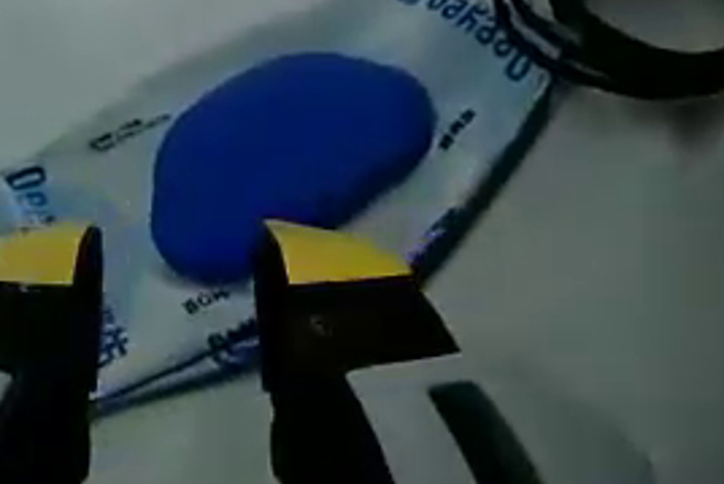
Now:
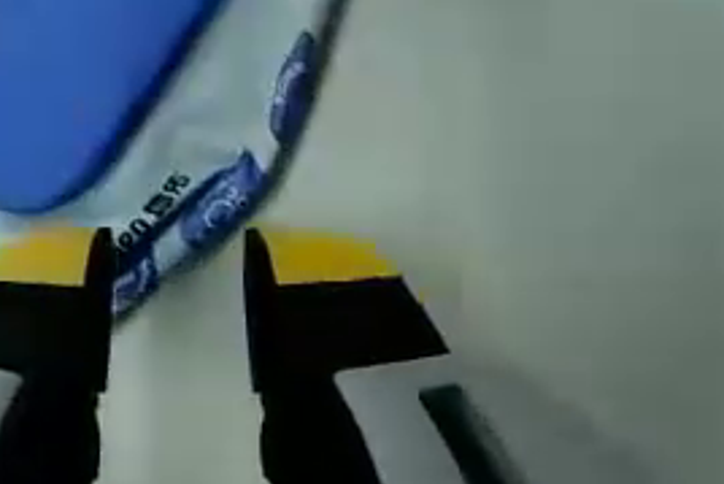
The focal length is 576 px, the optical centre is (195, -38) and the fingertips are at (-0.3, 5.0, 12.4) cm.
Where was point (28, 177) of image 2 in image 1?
[208, 246]
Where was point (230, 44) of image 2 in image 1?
[397, 203]
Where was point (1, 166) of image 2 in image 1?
[188, 232]
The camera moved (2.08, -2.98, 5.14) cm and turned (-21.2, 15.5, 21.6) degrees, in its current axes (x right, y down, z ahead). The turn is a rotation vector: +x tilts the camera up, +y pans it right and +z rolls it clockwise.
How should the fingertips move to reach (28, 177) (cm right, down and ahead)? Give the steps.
Same point in image 1: (208, 246)
Lens distortion: significant, but it mostly cancels in the depth
Corrected for the turn = (208, 246) rotated by (21.2, -15.5, -21.6) degrees = (116, 24)
Disparity in y = 24 - 177 = -153 px
Pixels from centre = 24 - (-38) = 62 px
Depth = (focal length · move down - pixels from centre · move ahead) / disparity = (576 · (-2.98) - 62 · 5.14) / (-153) = (-1716.48 - 318.68) / (-153) = -2035.16 / (-153) = 13.3 cm
Right of the camera ≈ -4.2 cm
Down from the camera ≈ 5.4 cm
From the fingertips = (right, down, depth) - fingertips = (-4.2, 5.4, 13.3) - (-0.3, 5.0, 12.4) = (-3.9, 0.4, 0.9) cm
Between the fingers? maybe
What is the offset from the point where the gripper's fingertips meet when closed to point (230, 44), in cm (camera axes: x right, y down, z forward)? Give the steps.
Same point in image 1: (397, 203)
Lens distortion: too large to triangulate
Depth by eye ≈ 14.7 cm
Right of the camera = (x - centre x) · depth / focal length = (230 - 195) · 14.7 / 576 = 0.9 cm
Down from the camera = (y - centre y) · depth / focal length = (44 - (-38)) · 14.7 / 576 = 2.1 cm
From the fingertips = (right, down, depth) - fingertips = (0.9, 2.1, 14.7) - (-0.3, 5.0, 12.4) = (1.2, -2.9, 2.3) cm
Between the fingers? no
